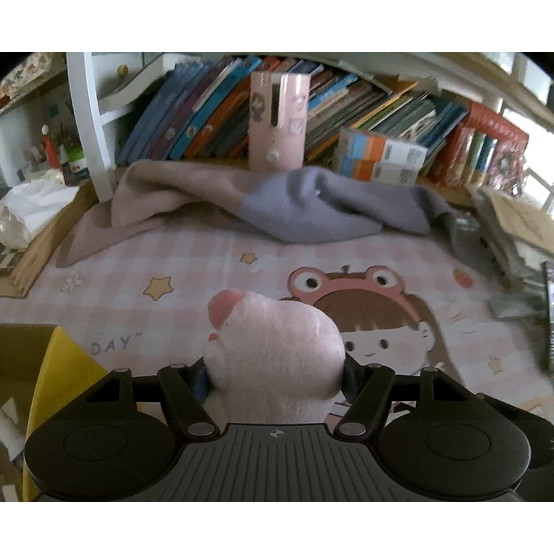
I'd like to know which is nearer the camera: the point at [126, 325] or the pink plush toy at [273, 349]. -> pink plush toy at [273, 349]
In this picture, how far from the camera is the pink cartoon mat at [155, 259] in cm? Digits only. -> 30.0
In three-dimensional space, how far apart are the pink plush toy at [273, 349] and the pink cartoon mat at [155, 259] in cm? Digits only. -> 25.3
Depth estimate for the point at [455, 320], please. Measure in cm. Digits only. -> 26.3
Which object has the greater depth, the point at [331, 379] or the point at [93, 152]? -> point at [93, 152]
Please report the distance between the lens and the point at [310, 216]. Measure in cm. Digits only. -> 30.6
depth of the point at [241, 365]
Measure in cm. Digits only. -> 10.8
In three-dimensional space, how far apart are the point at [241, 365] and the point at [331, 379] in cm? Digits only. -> 4.1
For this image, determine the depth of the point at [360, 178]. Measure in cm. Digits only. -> 38.7
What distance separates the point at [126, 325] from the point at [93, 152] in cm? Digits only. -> 31.2
